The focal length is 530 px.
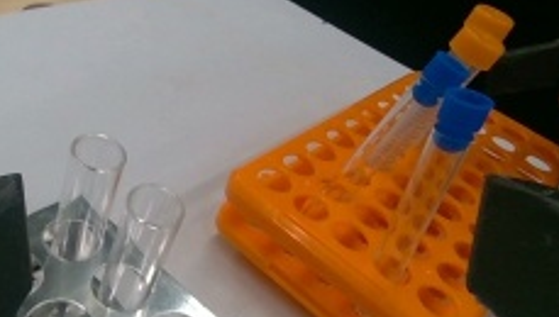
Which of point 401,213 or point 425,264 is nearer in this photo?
point 401,213

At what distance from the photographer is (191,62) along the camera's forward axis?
42.6cm

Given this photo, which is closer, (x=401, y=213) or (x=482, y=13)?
(x=401, y=213)

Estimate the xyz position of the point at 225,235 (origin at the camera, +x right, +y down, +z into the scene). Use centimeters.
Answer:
(-2.8, 3.9, 26.6)

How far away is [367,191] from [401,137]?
1.52 inches

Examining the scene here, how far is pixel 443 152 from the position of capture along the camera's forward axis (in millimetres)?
206

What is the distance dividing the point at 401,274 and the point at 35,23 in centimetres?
32.9

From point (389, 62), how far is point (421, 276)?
1.138ft

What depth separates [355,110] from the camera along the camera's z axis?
346 mm

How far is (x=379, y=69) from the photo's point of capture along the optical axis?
53.1 centimetres

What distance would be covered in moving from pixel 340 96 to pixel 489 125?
0.119 meters

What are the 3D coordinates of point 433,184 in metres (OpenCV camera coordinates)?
(0.057, 0.010, 0.213)

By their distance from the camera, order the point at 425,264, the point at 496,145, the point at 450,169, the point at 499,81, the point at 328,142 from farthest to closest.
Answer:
the point at 496,145, the point at 499,81, the point at 328,142, the point at 425,264, the point at 450,169

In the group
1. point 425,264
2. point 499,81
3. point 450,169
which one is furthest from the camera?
point 499,81

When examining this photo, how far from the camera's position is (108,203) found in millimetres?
143

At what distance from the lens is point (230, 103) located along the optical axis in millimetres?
397

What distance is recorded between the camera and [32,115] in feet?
1.007

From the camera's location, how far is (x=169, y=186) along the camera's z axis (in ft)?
0.987

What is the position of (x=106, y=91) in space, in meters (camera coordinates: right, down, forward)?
(-0.119, -0.047, 0.354)

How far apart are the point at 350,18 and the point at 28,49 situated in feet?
3.111

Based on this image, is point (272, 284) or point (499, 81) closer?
point (272, 284)

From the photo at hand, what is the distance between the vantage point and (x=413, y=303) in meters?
0.225

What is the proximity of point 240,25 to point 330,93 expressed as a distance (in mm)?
120
